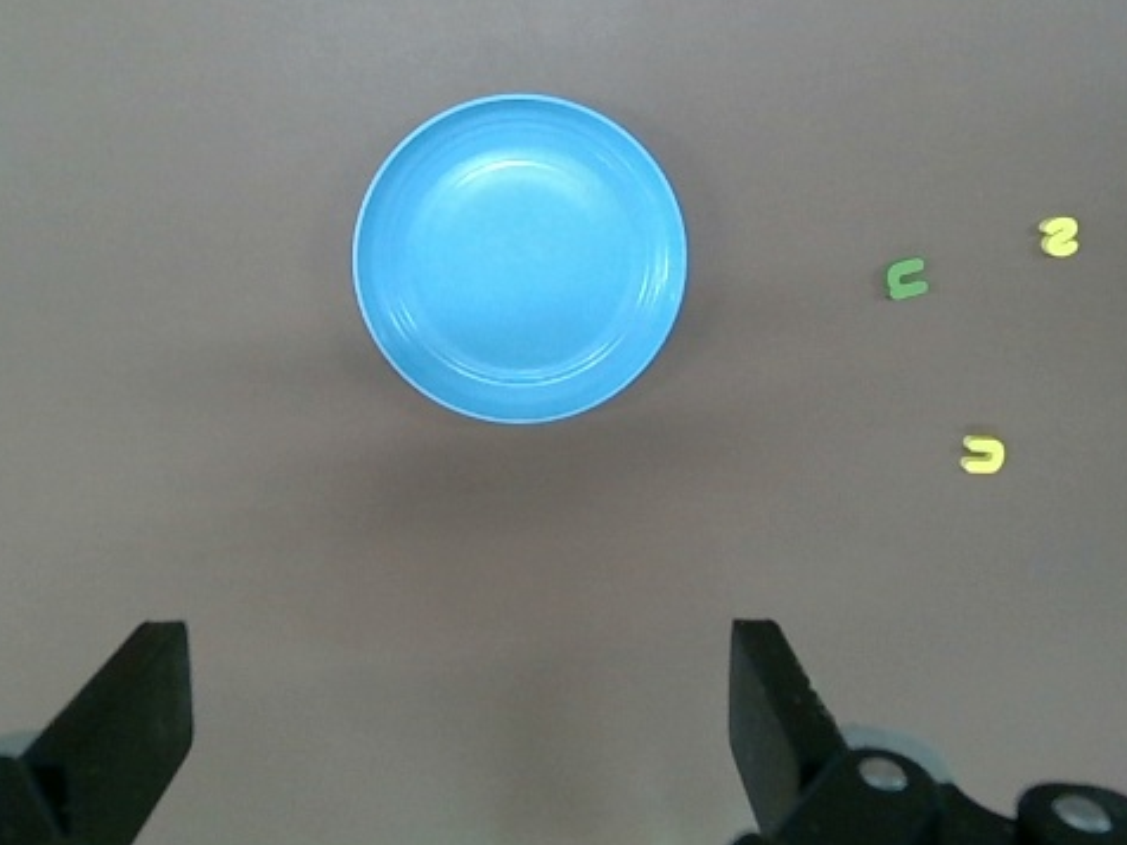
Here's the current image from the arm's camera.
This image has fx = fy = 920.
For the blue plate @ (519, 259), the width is 198 mm.
